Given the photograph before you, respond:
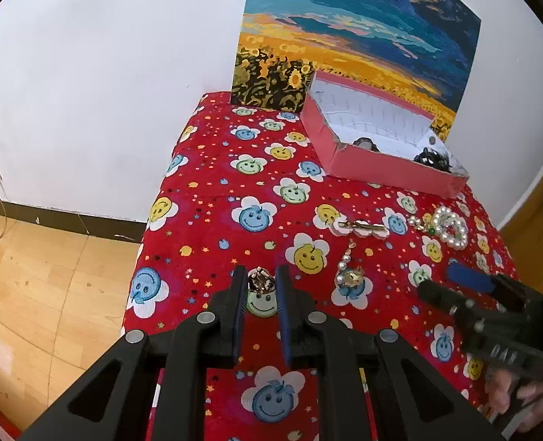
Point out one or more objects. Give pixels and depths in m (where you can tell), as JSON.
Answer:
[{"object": "coiled white pearl bracelet", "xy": [449, 228]}, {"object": "sunflower-field painting", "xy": [363, 39], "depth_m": 0.290}, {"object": "small gold-coloured filigree ornament", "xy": [262, 279], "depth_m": 0.172}, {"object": "pearl drop earring", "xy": [350, 273], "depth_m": 0.189}, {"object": "gold bar clip", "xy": [363, 226], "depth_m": 0.218}]

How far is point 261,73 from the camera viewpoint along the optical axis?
0.33m

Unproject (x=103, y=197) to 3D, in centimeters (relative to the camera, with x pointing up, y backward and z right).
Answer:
(6.7, -57.6, -50.9)

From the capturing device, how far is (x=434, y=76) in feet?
1.06

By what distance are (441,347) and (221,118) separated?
39.7 cm

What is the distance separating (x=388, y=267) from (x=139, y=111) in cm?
52.5

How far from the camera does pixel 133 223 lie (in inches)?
26.22

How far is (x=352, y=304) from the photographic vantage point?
0.562ft

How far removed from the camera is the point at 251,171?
0.25m

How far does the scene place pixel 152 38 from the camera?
0.960 ft

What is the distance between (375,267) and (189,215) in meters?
0.17

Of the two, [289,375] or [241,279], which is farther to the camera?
[289,375]

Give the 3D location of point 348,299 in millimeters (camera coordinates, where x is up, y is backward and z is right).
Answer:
(-64, -173, 62)

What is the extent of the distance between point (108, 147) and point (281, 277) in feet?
1.89

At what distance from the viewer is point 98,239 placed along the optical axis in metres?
0.71

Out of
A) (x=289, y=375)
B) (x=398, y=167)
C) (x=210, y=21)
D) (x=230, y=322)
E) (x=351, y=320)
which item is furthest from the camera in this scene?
(x=210, y=21)

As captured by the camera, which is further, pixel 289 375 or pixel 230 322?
pixel 289 375

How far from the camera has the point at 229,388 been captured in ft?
0.38
